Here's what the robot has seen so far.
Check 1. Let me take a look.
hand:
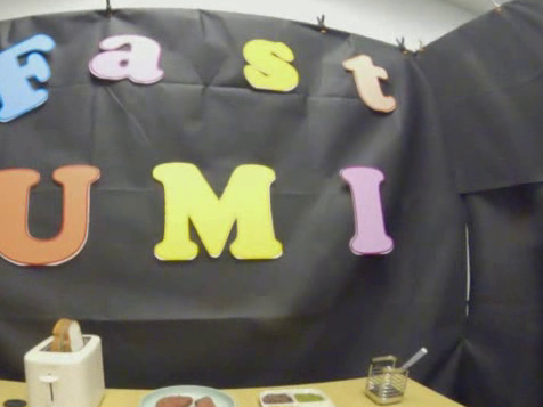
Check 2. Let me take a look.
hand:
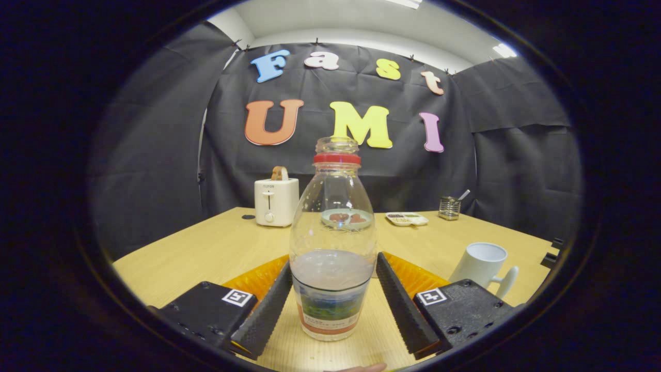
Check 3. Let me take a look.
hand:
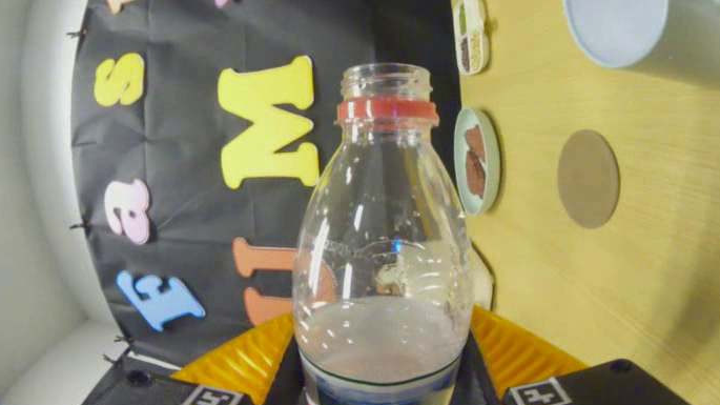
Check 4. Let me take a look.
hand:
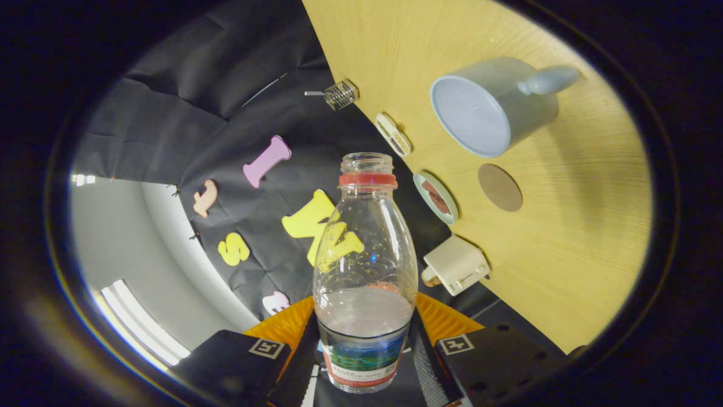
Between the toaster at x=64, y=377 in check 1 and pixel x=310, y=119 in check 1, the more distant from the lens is pixel x=310, y=119 in check 1.
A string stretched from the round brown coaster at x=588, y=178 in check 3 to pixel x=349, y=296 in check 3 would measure 31 cm.
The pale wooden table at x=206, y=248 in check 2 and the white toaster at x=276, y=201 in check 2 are 26 cm apart.
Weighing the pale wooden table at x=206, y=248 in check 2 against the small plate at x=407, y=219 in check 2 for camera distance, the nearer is the pale wooden table.
